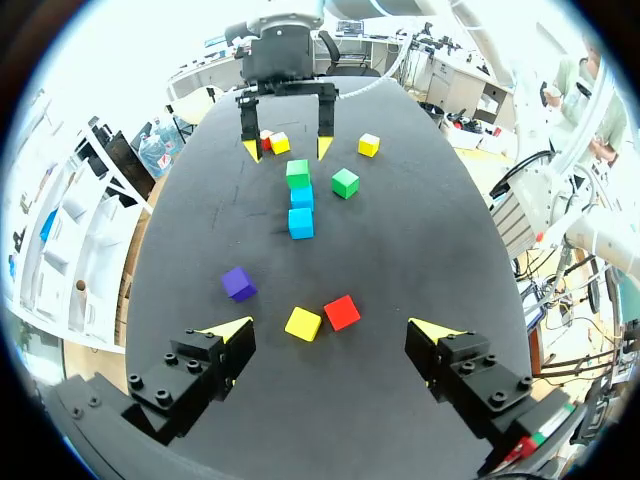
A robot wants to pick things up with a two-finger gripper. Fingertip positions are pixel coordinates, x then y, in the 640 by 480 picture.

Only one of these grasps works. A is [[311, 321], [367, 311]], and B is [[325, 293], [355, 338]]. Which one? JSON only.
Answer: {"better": "B", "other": "blocked"}

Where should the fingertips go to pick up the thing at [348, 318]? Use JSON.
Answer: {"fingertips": [[326, 289], [358, 341]]}

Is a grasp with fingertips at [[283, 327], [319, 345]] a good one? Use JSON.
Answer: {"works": true}

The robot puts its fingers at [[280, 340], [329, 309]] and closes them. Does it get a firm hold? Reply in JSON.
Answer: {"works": false, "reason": "blocked"}

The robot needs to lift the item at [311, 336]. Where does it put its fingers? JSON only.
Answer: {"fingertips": [[285, 316], [327, 334]]}

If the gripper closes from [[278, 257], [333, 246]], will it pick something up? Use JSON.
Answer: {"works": false, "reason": "misses"}

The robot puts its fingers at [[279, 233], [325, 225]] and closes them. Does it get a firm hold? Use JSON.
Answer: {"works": true}

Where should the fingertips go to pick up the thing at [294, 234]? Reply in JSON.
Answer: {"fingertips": [[284, 229], [320, 225]]}

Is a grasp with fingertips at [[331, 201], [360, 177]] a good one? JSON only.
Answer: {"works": true}

